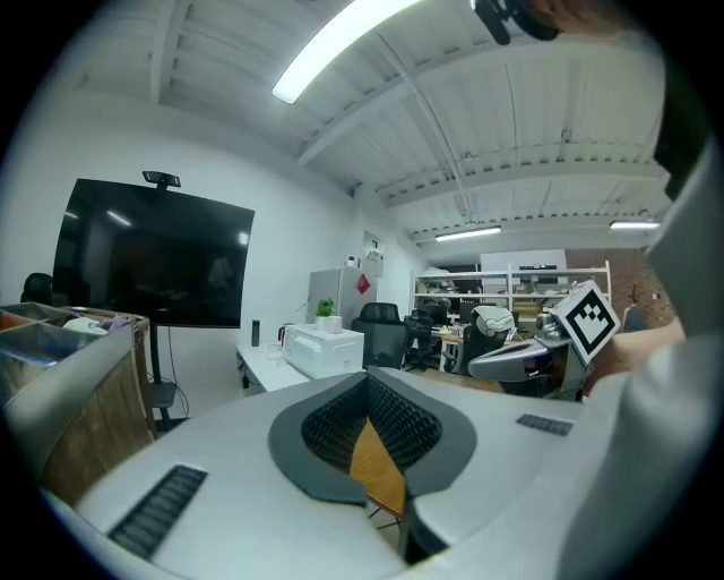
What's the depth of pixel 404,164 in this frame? 1.84 m
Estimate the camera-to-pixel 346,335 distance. 0.93 m
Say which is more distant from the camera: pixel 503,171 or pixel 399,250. pixel 399,250
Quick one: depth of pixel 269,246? 1.48 m
